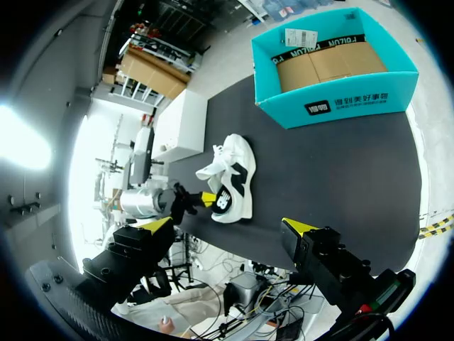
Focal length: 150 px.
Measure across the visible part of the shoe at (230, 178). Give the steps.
Real size ≈ 24.9 cm
Endpoints: (218, 146), (245, 218)
Size in pixels = √((245 - 218)² + (218 - 146)²) = 77 px
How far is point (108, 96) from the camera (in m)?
3.459
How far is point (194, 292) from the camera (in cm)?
101.4
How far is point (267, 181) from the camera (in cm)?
43.8
